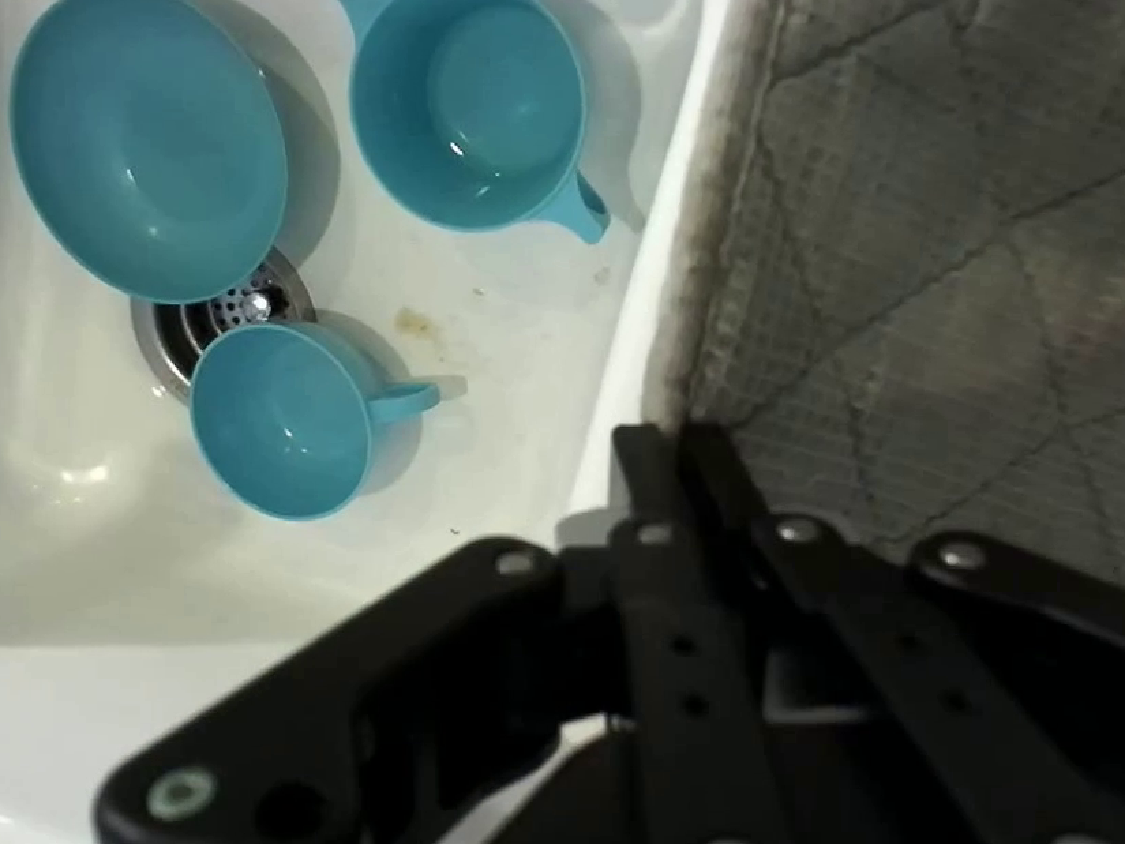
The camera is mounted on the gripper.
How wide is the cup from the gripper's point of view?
Looks like 0.098 m.
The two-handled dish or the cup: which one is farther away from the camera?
The cup is deeper.
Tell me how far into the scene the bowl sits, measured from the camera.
The bowl sits about 0.480 m away.
